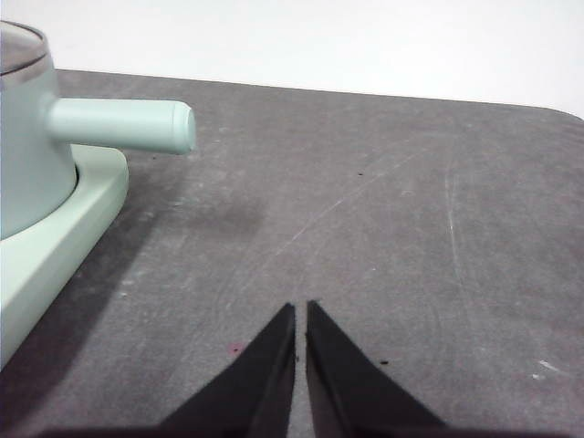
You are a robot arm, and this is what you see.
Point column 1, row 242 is 5.6cm above the table.
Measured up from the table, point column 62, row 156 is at 8.4cm.
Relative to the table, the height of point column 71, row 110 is 11.7cm.
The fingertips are 11.7cm off the table.
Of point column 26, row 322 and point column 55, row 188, point column 26, row 322 is lower.
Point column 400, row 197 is 0.0cm above the table.
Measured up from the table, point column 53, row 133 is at 10.5cm.
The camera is 21.1cm above the table.
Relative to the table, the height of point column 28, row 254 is 5.6cm.
